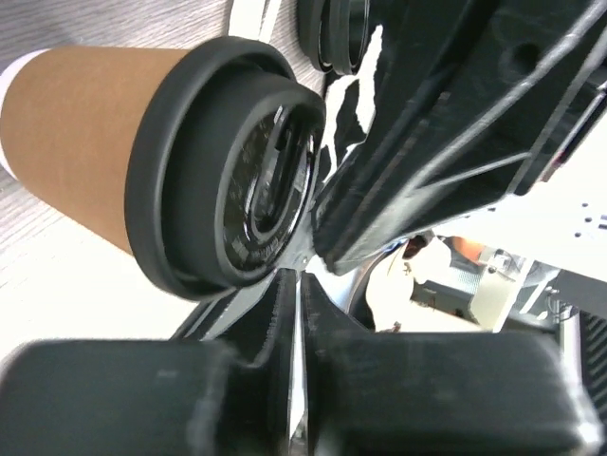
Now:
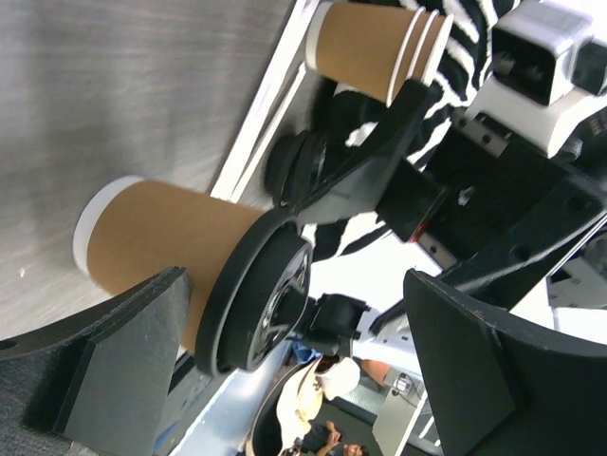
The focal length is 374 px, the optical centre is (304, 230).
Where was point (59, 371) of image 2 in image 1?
on the gripper
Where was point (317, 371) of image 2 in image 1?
[404, 257]
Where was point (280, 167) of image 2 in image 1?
[310, 12]
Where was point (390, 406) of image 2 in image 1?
[487, 283]
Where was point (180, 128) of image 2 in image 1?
out of view
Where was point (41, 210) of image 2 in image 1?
out of view
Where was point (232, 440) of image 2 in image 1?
hidden
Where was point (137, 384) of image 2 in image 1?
on the gripper
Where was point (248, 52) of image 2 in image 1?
out of view
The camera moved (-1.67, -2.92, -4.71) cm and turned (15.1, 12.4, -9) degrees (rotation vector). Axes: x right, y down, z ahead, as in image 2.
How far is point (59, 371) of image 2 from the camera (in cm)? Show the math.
In image 1: it moves with the camera, so can't triangulate
Depth ≈ 6.8 cm
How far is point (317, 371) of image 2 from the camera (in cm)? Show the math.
In image 1: (404, 257)
Lens distortion: small
Without the rotation = (404, 257) rotated by (-15.1, -12.4, 9) degrees = (311, 367)
Shift in x = 311 − 317 = -6 px, too small to triangulate
Depth ≈ 104.6 cm
